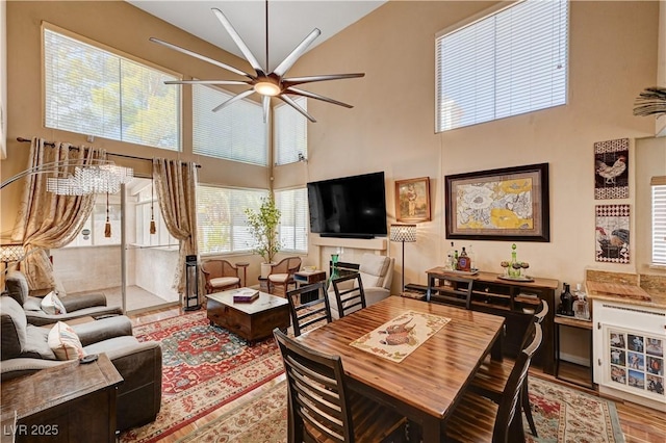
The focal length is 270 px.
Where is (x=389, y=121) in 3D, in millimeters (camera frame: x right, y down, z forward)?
(922, -1633, 4441)

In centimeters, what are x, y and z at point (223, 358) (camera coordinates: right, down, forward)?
(-122, 152, 303)

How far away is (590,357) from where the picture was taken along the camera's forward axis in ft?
8.68

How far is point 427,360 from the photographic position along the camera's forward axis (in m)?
1.43

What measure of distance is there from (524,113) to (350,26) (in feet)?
11.6

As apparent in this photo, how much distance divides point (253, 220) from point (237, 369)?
141 inches

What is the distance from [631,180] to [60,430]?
4597 mm

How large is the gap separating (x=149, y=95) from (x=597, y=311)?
6696 millimetres

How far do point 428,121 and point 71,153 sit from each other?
5176 millimetres

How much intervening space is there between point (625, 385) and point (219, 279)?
17.3ft

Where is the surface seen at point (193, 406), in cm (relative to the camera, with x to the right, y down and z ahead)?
(-116, 153, 226)

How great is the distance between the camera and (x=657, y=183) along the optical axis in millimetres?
2414

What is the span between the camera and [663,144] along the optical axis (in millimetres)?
2467

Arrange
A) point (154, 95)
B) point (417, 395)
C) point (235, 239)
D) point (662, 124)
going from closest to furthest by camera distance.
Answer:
point (417, 395) → point (662, 124) → point (154, 95) → point (235, 239)

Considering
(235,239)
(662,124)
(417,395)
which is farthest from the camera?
(235,239)

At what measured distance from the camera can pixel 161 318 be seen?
4.29m

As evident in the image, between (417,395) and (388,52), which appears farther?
(388,52)

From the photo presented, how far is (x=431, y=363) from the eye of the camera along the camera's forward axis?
55.1 inches

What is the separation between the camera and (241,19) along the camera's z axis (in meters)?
4.75

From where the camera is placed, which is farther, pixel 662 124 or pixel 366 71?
pixel 366 71

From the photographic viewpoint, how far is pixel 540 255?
3.08 metres

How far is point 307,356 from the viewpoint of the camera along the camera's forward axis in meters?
1.13

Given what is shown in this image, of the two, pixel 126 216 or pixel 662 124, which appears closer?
pixel 662 124
